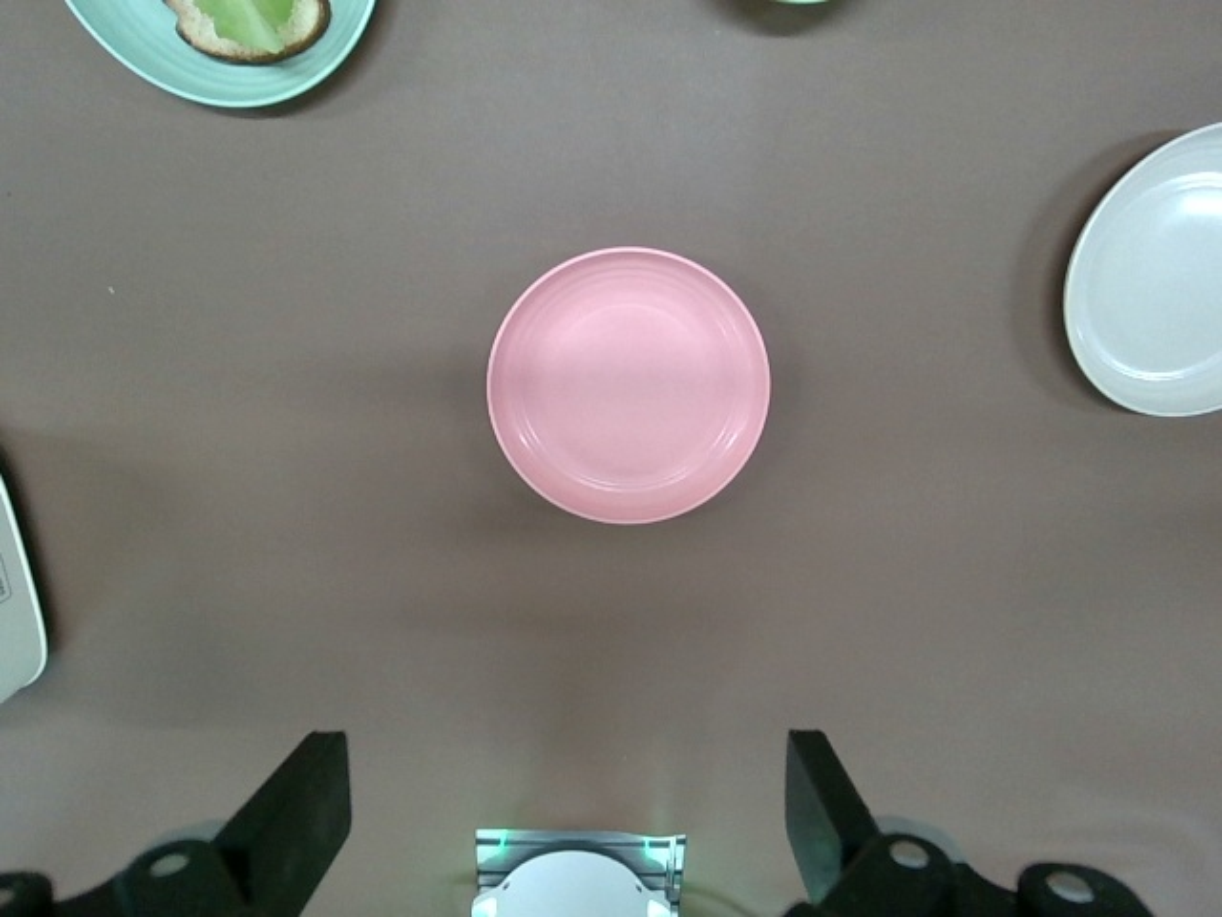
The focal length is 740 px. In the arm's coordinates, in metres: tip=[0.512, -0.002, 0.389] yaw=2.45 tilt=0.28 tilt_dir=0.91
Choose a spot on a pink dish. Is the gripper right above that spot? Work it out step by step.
Pink dish: at (627, 383)
Going straight down, the gripper lands at: (594, 357)
Gap right in the picture ≈ 0.022 m
Gap up in the picture ≈ -0.019 m
Picture right, in the arm's axes = (cos(yaw), sin(yaw)) = (cos(2.45), sin(2.45)) = (-0.770, 0.638)
Picture up, in the arm's axes = (-sin(yaw), cos(yaw)) = (-0.638, -0.770)
Move = gap right × picture right + gap up × picture up = 0.022 × (-0.770, 0.638) + (-0.019) × (-0.638, -0.770) = (-0.005, 0.029) m
Target = tip + move = (0.512, -0.002) + (-0.005, 0.029) = (0.507, 0.027) m
Distance to move = √((-0.005)² + 0.029²) = 0.029 m
Lined up (within 0.02 m)? 0.029 ≥ 0.02, so no
